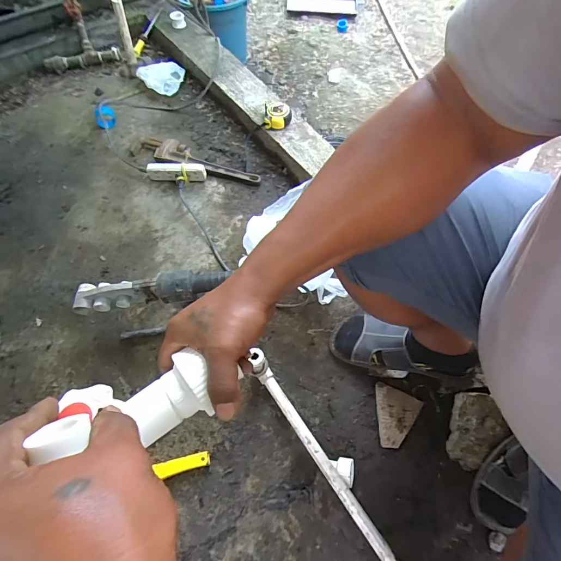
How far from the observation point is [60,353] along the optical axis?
26.70 inches

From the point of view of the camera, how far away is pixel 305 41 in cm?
152.4

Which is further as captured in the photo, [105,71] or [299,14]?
[299,14]

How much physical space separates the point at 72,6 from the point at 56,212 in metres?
0.606

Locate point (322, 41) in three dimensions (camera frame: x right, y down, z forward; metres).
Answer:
(0.185, -1.064, 1.547)

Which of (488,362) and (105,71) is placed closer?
(488,362)

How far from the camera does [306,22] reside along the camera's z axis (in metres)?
1.572

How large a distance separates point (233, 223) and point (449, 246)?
56.1cm

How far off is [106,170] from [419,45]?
1.559m

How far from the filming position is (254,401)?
2.137 feet

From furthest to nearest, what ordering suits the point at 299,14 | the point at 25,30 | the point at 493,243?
the point at 299,14 → the point at 25,30 → the point at 493,243

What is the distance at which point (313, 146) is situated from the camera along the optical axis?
0.859m

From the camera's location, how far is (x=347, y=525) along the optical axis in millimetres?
573

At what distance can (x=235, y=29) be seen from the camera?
1292 millimetres

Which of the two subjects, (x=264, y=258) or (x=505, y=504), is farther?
(x=505, y=504)

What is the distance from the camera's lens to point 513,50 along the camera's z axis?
0.201m

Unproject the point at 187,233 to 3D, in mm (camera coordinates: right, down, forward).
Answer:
(-218, -109, 812)

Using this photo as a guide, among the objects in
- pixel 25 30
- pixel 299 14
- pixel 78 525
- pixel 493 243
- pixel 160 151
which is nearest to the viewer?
pixel 78 525

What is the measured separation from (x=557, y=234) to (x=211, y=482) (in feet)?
1.979

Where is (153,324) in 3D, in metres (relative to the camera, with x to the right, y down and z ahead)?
(-0.260, 0.090, 0.712)

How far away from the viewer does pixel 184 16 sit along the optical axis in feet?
3.304

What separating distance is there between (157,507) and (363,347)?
54.5 centimetres

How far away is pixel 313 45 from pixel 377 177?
5.142 ft
